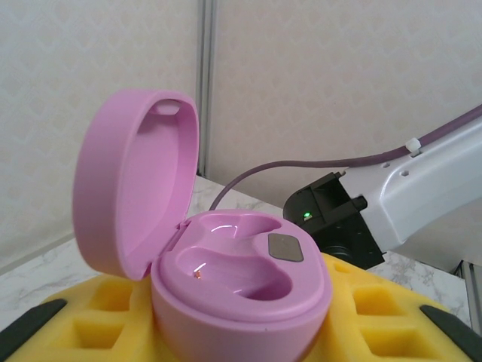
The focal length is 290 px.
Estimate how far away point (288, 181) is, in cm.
81.4
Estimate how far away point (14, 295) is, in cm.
46.1
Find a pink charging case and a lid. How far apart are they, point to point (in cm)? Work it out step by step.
Pink charging case: at (242, 284), depth ≈ 6.7 cm
Lid: at (138, 161), depth ≈ 7.2 cm
Gap in the image plane ≈ 3.8 cm
Depth gap = 7.2 − 6.7 = 0.5 cm
Distance = √(gap in the image plane² + depth gap²) = √(3.8² + 0.5²) = 3.8 cm
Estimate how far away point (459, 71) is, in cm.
54.1
